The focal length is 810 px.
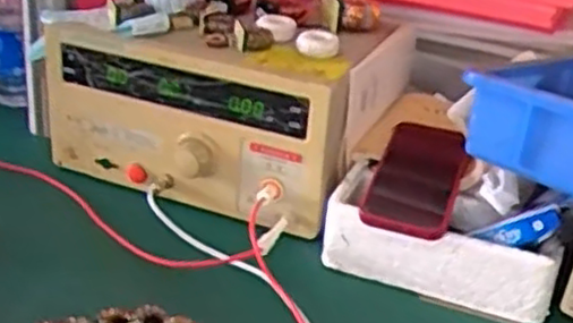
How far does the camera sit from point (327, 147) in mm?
744

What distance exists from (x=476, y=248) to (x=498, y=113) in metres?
0.119

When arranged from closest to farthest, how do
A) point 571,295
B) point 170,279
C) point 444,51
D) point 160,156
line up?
point 571,295 → point 170,279 → point 160,156 → point 444,51

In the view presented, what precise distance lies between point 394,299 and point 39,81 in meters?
0.432

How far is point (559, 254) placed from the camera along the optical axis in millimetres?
669

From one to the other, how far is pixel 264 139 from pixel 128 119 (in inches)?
5.64

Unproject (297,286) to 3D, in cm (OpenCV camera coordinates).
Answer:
(1.0, 11.9, 77.7)

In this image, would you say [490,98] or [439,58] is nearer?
[490,98]

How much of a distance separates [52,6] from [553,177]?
0.528m

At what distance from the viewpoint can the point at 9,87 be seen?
0.953 m

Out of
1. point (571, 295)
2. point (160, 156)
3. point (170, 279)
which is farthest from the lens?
point (160, 156)

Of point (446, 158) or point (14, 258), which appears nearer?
point (14, 258)

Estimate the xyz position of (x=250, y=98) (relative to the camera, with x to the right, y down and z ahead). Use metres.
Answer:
(-0.032, -0.057, 0.735)

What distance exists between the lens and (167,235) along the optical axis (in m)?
0.778

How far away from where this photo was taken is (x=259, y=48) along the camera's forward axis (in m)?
0.784

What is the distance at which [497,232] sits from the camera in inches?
27.83

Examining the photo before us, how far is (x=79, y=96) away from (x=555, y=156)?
44.9 cm

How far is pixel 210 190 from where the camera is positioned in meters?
0.801

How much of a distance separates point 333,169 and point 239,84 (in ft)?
0.385

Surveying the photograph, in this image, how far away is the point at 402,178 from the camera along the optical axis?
101.1 cm

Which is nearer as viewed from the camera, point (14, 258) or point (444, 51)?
point (14, 258)

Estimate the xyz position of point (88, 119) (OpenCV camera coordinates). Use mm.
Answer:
(-196, -42, 808)

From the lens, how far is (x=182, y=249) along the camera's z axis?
29.56 inches
